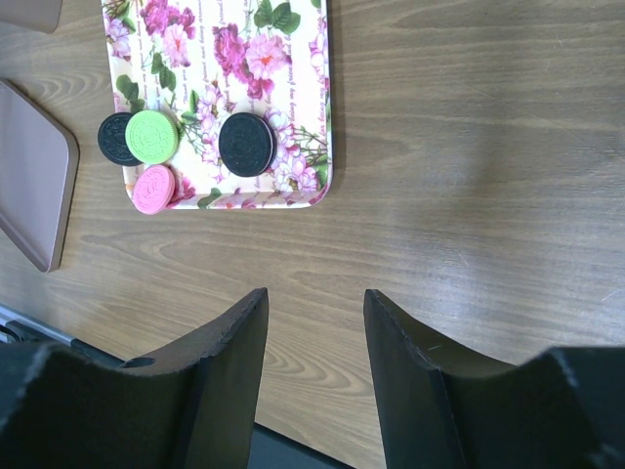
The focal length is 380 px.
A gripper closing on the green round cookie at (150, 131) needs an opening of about 4.6 centimeters.
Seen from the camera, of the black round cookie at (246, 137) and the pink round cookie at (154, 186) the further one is the pink round cookie.
